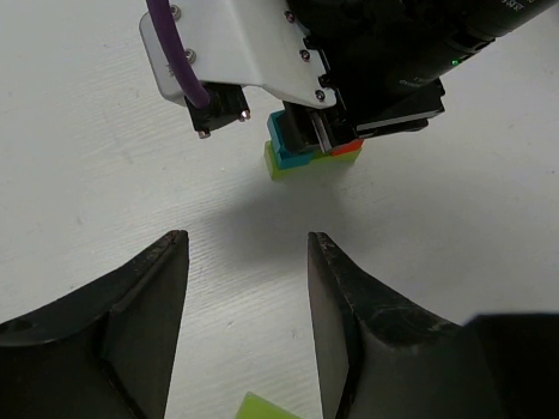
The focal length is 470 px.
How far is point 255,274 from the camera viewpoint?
0.369m

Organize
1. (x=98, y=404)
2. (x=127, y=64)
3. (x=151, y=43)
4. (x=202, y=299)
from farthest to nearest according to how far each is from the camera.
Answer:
(x=127, y=64) → (x=202, y=299) → (x=151, y=43) → (x=98, y=404)

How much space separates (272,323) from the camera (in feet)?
1.181

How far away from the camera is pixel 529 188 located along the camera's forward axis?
0.409m

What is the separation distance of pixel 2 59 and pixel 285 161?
27.4 cm

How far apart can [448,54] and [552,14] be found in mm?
360

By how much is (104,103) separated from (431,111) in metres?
0.278

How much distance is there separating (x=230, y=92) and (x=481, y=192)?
29.0cm

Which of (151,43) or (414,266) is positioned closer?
(151,43)

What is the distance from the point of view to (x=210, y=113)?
0.189 m

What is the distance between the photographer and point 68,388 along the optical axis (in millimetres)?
64

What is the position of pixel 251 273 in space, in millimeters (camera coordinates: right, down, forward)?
(-22, 50, 369)

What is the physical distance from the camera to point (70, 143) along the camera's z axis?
0.386 metres

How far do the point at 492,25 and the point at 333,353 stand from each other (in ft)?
0.481

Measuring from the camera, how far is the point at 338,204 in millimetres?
391

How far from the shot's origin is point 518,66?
0.444m

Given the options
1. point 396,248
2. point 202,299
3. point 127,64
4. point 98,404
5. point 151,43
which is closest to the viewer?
point 98,404

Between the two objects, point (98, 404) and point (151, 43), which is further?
point (151, 43)

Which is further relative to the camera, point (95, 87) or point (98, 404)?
point (95, 87)

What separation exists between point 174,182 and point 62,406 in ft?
1.085

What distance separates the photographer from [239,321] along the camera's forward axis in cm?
35.9

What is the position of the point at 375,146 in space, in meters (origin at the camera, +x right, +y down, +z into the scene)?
(0.083, -0.055, 0.408)

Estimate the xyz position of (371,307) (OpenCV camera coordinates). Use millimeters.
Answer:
(17, 18, 86)
